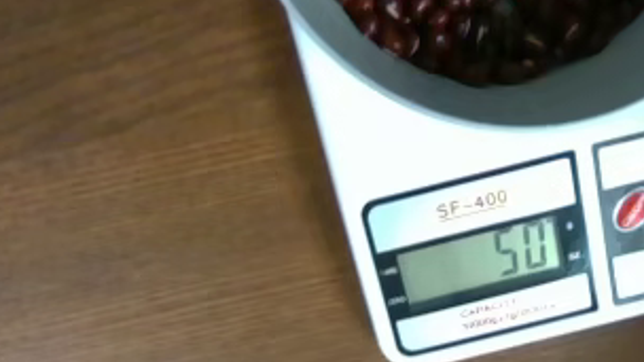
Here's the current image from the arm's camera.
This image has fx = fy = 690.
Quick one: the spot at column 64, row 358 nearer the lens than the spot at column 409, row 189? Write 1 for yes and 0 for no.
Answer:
0
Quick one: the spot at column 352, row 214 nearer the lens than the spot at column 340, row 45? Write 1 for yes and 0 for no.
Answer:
0
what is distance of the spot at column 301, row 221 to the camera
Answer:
23.8 cm
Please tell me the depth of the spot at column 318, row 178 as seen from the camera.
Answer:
23.6 cm
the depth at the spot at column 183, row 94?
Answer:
23.6 cm
